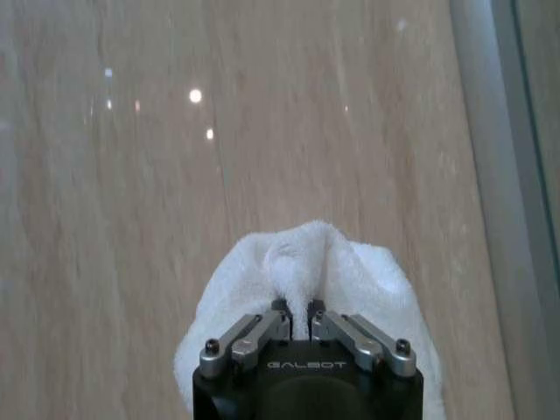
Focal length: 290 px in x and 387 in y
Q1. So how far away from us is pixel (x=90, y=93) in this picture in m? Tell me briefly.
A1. Roughly 0.270 m from the viewpoint.

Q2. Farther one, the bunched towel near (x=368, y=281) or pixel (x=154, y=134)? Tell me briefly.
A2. Looks like pixel (x=154, y=134).

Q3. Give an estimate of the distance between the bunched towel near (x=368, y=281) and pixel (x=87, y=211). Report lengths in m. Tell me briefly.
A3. ~0.256 m

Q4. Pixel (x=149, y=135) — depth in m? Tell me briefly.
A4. 0.272 m from the camera.

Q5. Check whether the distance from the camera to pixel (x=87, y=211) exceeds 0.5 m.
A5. no

